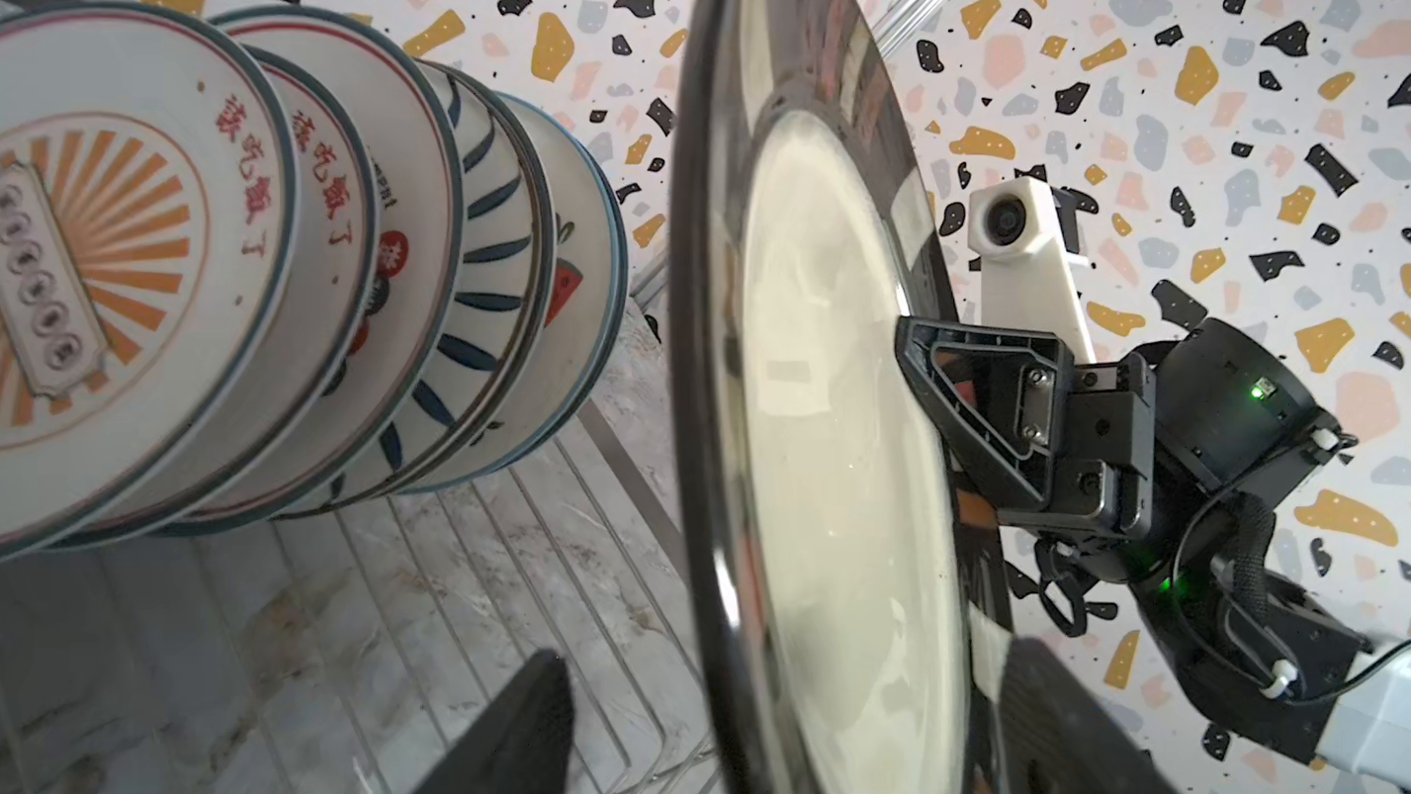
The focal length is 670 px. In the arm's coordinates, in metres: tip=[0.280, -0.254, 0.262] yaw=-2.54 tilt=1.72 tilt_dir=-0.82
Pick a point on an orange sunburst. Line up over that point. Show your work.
Orange sunburst: at (115, 171)
Spot straight below the gripper: (779, 694)
Error right in the image ≈ -0.205 m
Error up in the image ≈ 0.164 m
Image right, in the arm's axes = (cos(yaw), sin(yaw)) = (cos(-2.54), sin(-2.54)) = (-0.824, -0.566)
Image up, in the arm's axes = (-sin(yaw), cos(yaw)) = (0.566, -0.824)
Move = error right * image right + error up * image up = -0.205 * (-0.824, -0.566) + 0.164 * (0.566, -0.824) = (0.262, -0.019) m
Goal = tip + move = (0.280, -0.254) + (0.262, -0.019) = (0.542, -0.273) m
Length of the move = sqrt(0.262^2 + (-0.019)^2) = 0.263 m
Lined up before the move (within 0.02 m)? 0.263 >= 0.02, so no
